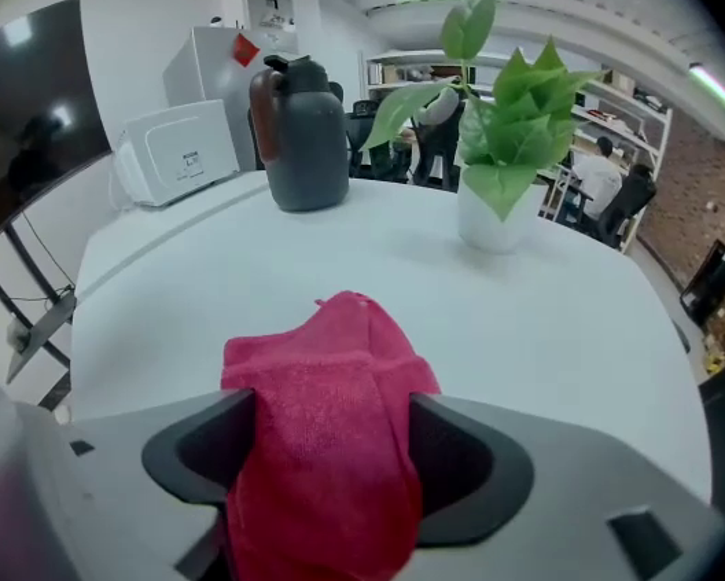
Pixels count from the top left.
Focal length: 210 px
**Distance of the cloth at pixel (326, 451) from the lens? (in cm) No need to be exact.**
~9 cm

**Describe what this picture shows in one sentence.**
A gripper holds a pinkish-red cloth over a white table with a dark jug and a leafy green plant in a white pot on it, in a room with shelves and a seated person in the background.

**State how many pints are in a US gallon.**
Eight pints

**Estimate depth: the spot at (448, 157). (in cm) No need to be exact.**
~121 cm

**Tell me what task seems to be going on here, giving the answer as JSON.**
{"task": "handling a cloth over a table, possibly to wipe it", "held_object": "pinkish-red cloth", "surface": "white table"}

